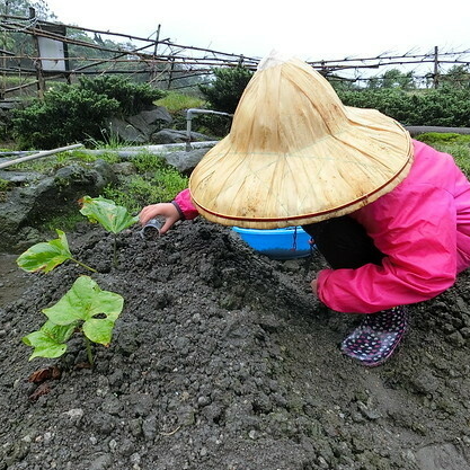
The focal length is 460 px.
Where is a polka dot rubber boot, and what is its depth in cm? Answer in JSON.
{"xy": [377, 336], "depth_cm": 95.7}
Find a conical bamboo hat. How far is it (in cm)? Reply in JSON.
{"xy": [298, 153], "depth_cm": 76.2}
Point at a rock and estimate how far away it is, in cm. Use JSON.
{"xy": [18, 207], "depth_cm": 155.9}
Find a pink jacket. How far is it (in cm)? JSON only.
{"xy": [410, 238], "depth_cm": 81.2}
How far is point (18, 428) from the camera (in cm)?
74.3
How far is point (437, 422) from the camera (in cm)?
82.9
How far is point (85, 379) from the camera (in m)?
0.801
